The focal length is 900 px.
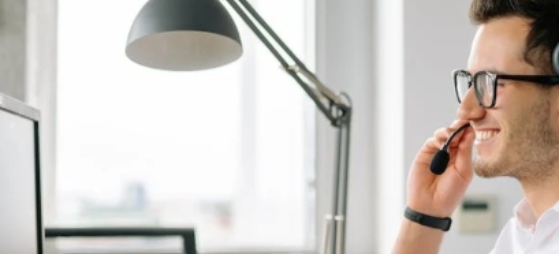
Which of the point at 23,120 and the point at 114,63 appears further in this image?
the point at 114,63

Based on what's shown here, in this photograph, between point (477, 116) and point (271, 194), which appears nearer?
point (477, 116)

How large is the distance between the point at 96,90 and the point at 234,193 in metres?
0.51

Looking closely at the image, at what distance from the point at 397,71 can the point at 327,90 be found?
63 cm

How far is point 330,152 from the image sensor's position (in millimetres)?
2762

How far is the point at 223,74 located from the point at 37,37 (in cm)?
55

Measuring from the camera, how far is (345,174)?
1.94m

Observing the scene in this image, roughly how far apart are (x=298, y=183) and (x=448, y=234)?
1.98ft

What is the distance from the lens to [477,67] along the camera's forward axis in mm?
1323

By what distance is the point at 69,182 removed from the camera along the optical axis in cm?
275

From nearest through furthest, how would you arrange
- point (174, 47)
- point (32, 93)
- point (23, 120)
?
point (23, 120) < point (174, 47) < point (32, 93)

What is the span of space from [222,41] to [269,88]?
108 cm

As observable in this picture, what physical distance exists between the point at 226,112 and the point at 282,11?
1.18 ft

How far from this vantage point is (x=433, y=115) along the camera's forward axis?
237 cm

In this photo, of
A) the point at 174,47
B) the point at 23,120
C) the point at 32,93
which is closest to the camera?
the point at 23,120

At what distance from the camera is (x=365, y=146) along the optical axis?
277 centimetres

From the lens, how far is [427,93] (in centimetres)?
237

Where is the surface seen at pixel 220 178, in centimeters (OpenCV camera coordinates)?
(-18, 16, 277)

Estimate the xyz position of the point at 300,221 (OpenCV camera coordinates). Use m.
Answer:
(0.06, 0.29, 2.78)

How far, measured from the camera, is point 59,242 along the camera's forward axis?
269cm

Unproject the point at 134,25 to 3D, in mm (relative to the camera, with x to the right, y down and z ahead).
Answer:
(-256, -181, 1639)

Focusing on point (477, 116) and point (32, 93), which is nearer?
point (477, 116)

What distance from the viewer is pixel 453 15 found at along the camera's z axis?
2390 mm
